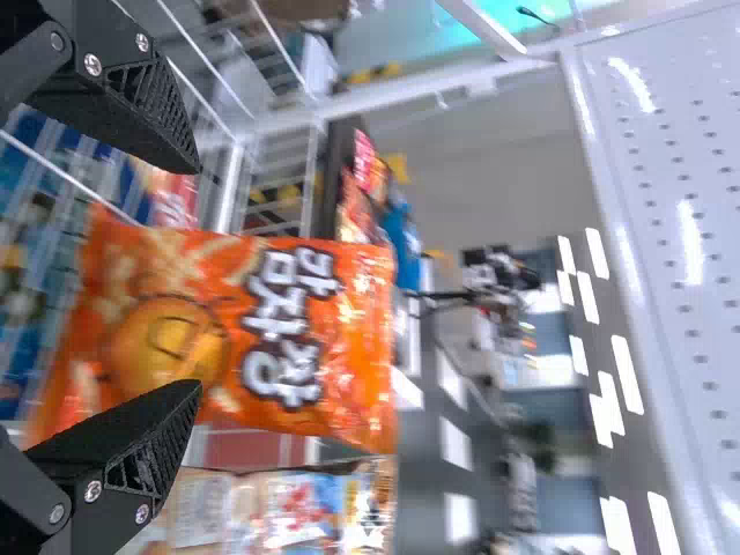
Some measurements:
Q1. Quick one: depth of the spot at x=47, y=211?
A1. 369 millimetres

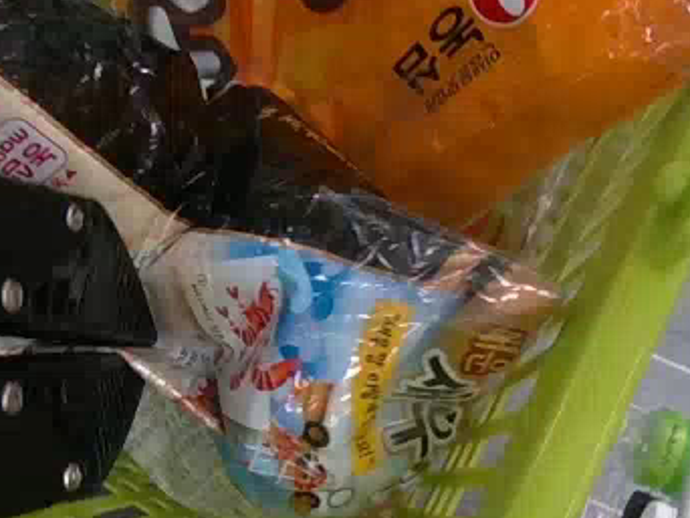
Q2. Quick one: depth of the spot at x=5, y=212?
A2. 133 millimetres

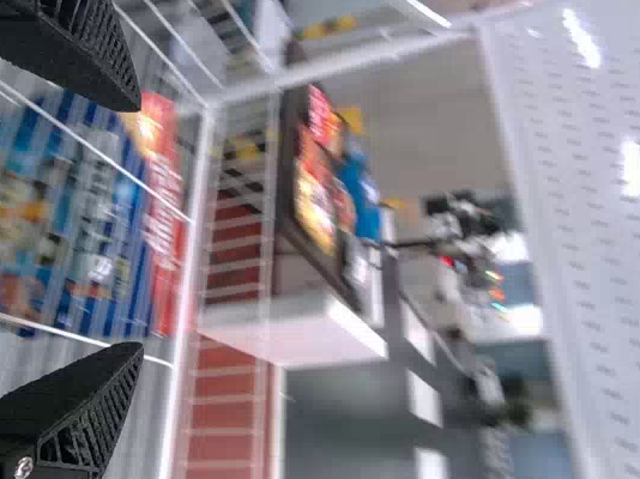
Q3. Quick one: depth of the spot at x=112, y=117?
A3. 490 millimetres

